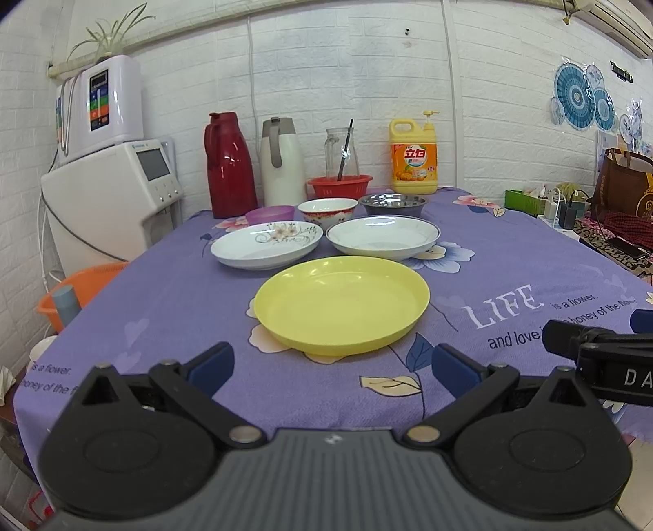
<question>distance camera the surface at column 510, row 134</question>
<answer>93.8 cm</answer>
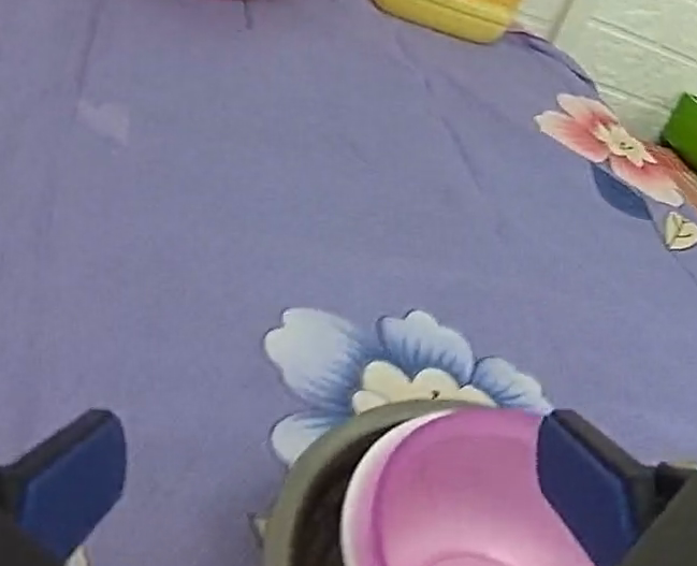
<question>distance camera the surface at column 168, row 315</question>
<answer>31.3 cm</answer>
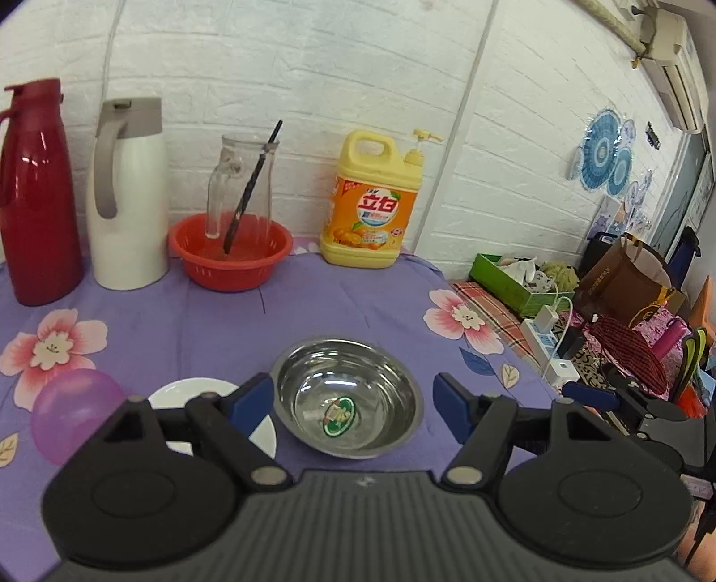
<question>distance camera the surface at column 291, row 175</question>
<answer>55.6 cm</answer>
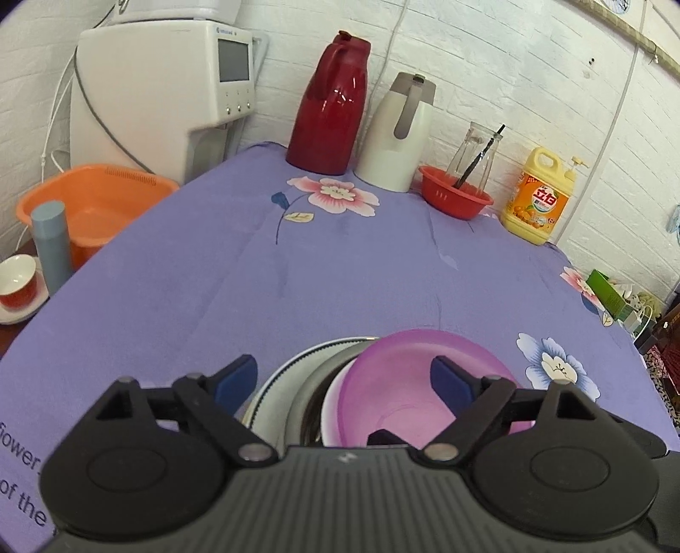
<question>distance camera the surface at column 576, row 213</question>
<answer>77.4 cm</answer>
